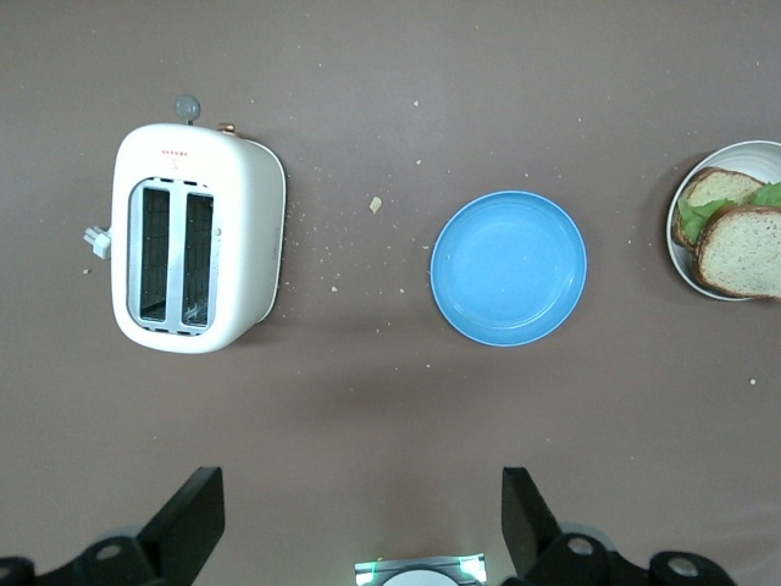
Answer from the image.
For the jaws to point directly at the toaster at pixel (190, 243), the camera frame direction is up.
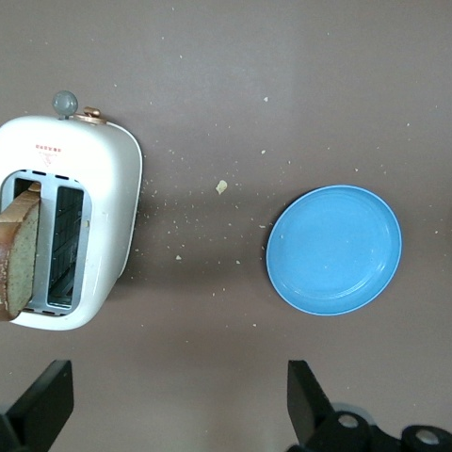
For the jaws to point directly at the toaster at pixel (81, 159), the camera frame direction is up.
